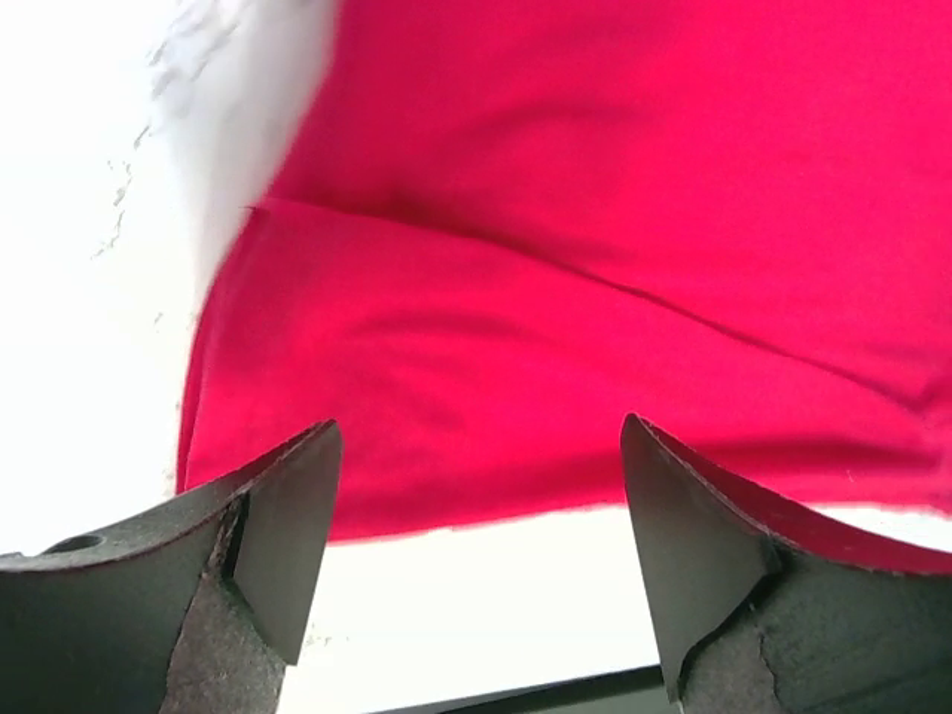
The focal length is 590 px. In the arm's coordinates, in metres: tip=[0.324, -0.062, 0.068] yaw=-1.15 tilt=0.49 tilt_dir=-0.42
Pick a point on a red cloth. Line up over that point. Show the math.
Red cloth: at (546, 219)
Going straight down, the gripper lands at: (415, 329)
Offset right in the image ≈ 0.047 m
Offset up in the image ≈ 0.032 m
Image right, in the arm's axes = (cos(yaw), sin(yaw)) = (cos(-1.15), sin(-1.15)) = (0.408, -0.913)
Image up, in the arm's axes = (-sin(yaw), cos(yaw)) = (0.913, 0.408)
Move = offset right * image right + offset up * image up = 0.047 * (0.408, -0.913) + 0.032 * (0.913, 0.408) = (0.048, -0.030) m
New position = tip + move = (0.324, -0.062) + (0.048, -0.030) = (0.372, -0.092) m
Length of the move = sqrt(0.048^2 + (-0.030)^2) = 0.057 m
Lined up already (within 0.02 m)? 0.057 >= 0.02, so no
